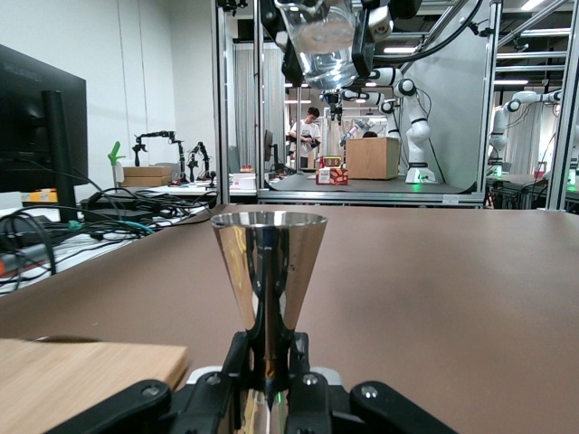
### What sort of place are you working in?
A robotics lab or workshop

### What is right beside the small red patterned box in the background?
A brown cardboard box

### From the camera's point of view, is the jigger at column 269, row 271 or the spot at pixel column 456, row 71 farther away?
spot at pixel column 456, row 71

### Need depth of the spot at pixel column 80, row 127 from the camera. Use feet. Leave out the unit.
3.4

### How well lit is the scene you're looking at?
It is brightly lit, with white ceiling lights visible in the background.

